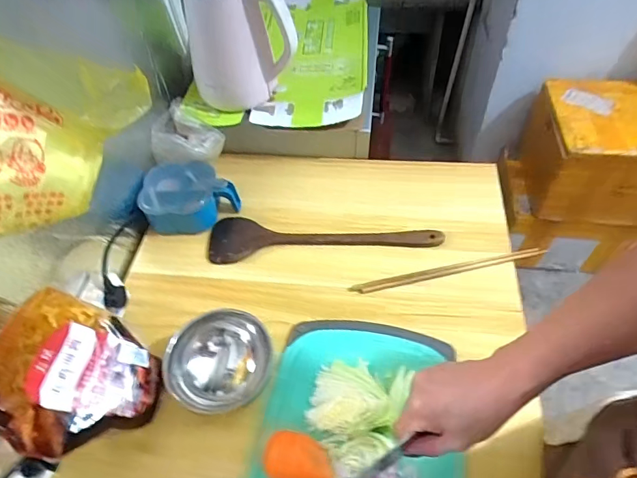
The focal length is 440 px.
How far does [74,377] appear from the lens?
490 mm

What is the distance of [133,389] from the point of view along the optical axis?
0.529m

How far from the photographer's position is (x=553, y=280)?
4.893 feet

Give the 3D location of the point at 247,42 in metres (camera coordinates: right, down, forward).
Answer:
(-0.119, -0.330, 0.744)

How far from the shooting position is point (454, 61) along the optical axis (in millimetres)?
1961

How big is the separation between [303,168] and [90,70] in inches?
17.10

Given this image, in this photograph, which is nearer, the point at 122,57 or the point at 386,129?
the point at 122,57

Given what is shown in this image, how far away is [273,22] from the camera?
0.710 metres

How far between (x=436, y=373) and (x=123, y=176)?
56.9cm

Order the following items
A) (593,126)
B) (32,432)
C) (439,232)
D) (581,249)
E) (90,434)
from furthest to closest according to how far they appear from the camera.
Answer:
(581,249) > (593,126) > (439,232) > (90,434) > (32,432)

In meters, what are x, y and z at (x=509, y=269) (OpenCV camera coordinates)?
(0.289, 0.047, 0.671)

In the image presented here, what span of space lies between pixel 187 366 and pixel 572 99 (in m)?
1.295

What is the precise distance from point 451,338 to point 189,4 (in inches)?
25.43

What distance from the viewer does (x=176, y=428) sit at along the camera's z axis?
1.784ft

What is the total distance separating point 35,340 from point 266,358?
24.6 cm

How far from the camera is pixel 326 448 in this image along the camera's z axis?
0.522m

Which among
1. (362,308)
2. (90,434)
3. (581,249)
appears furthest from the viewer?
(581,249)

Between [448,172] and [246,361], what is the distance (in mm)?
502

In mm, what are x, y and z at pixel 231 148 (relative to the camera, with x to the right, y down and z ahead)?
(-169, -175, 857)

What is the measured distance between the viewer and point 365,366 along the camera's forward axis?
0.579 meters

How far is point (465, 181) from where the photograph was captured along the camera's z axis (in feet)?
2.621

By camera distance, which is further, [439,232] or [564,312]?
[439,232]

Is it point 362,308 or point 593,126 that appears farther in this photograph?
point 593,126
